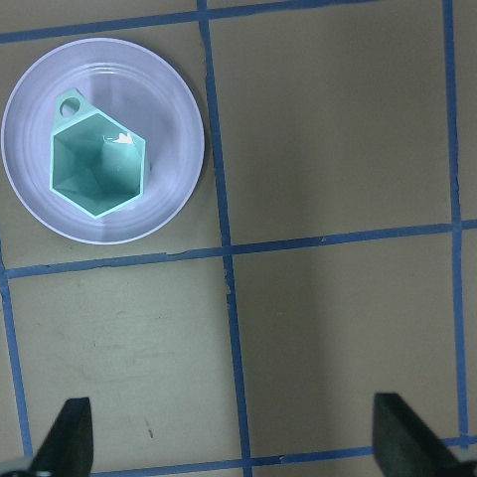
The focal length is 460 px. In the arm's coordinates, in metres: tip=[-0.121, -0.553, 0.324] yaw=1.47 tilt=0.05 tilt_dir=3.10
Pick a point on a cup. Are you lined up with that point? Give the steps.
Cup: at (96, 172)
Going straight down, the gripper lands at: (209, 275)
Error right in the picture ≈ -0.113 m
Error up in the picture ≈ 0.111 m
Picture right, in the arm's axes = (cos(yaw), sin(yaw)) = (cos(1.47), sin(1.47)) = (0.101, 0.995)
Picture up, in the arm's axes = (-sin(yaw), cos(yaw)) = (-0.995, 0.101)
Move = error right * picture right + error up * picture up = -0.113 * (0.101, 0.995) + 0.111 * (-0.995, 0.101) = (-0.122, -0.101) m
Target = tip + move = (-0.121, -0.553) + (-0.122, -0.101) = (-0.243, -0.654) m
Distance to move = sqrt((-0.122)^2 + (-0.101)^2) = 0.158 m
Lined up (within 0.02 m)? 0.158 >= 0.02, so no
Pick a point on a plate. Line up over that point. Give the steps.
Plate: at (33, 118)
Going straight down, the gripper lands at: (209, 275)
Error right in the picture ≈ -0.174 m
Error up in the picture ≈ 0.166 m
Picture right, in the arm's axes = (cos(yaw), sin(yaw)) = (cos(1.47), sin(1.47)) = (0.101, 0.995)
Picture up, in the arm's axes = (-sin(yaw), cos(yaw)) = (-0.995, 0.101)
Move = error right * picture right + error up * picture up = -0.174 * (0.101, 0.995) + 0.166 * (-0.995, 0.101) = (-0.183, -0.156) m
Target = tip + move = (-0.121, -0.553) + (-0.183, -0.156) = (-0.304, -0.709) m
Distance to move = sqrt((-0.183)^2 + (-0.156)^2) = 0.240 m
Already lined up (within 0.02 m)? 0.240 >= 0.02, so no
